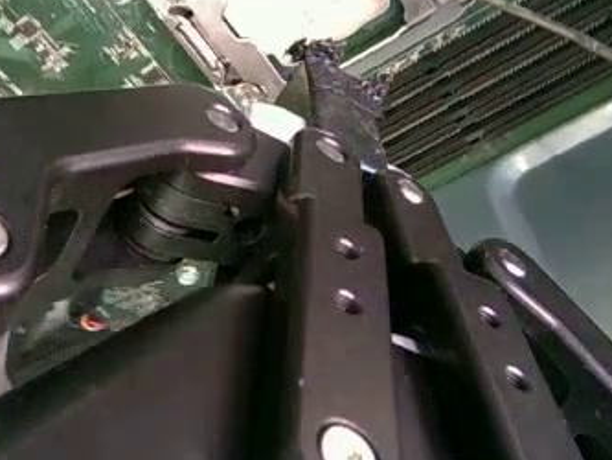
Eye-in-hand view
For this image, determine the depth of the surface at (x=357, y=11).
209 millimeters.

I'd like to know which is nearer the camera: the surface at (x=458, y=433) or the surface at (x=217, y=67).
The surface at (x=458, y=433).

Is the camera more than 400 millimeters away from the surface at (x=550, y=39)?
Nope.

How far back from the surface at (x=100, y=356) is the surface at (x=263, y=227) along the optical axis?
41 millimeters.

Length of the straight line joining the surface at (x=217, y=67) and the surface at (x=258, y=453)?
169 millimeters.

